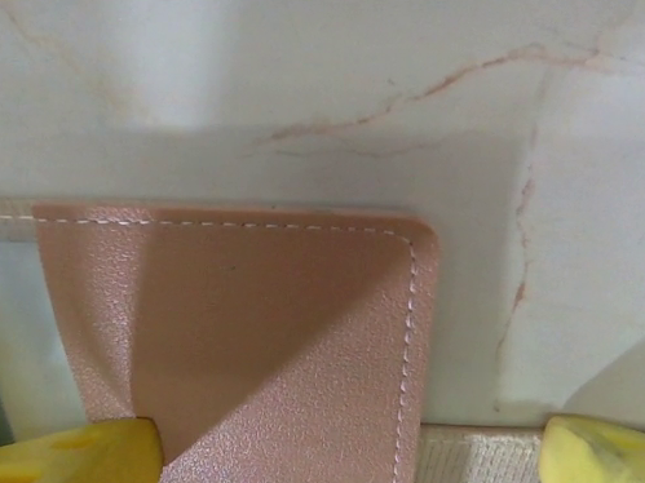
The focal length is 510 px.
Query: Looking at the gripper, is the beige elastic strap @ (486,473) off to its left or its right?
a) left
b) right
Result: b)
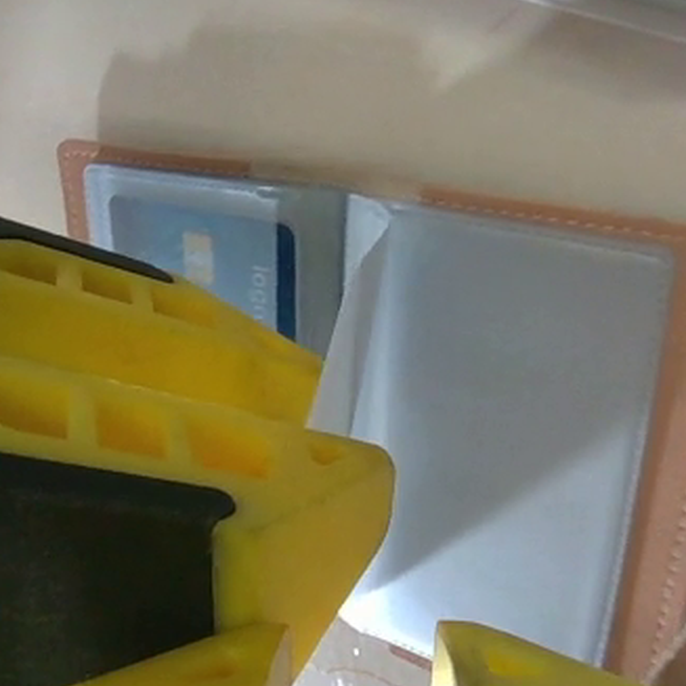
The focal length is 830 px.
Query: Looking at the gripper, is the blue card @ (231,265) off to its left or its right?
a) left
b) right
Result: a)
